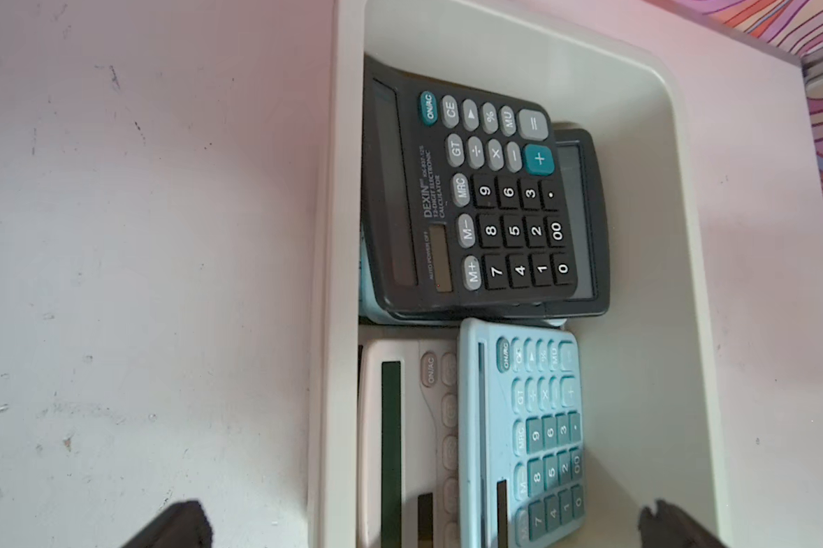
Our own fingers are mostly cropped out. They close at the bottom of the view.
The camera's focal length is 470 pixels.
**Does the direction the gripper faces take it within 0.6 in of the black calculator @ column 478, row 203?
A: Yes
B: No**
B

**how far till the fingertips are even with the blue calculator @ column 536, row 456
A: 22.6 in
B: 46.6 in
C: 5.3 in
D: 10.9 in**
C

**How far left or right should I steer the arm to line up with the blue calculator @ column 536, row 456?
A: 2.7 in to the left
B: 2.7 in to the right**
B

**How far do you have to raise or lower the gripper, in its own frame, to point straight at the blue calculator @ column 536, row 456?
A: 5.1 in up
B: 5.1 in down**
B

